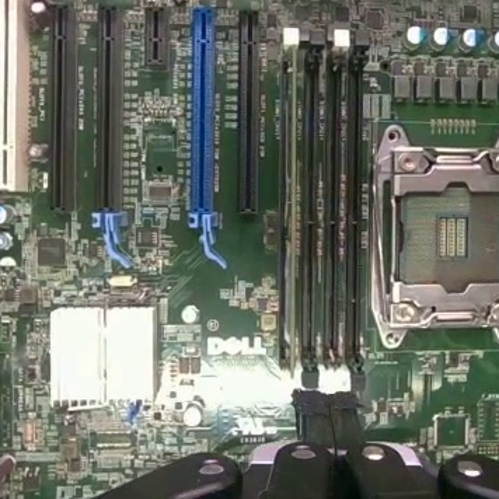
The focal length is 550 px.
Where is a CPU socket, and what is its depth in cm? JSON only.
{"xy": [456, 264], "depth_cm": 25.9}
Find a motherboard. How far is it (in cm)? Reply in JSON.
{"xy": [309, 152], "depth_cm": 25.4}
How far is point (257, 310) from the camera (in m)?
0.254
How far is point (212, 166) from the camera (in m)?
0.250
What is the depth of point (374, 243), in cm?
25.6
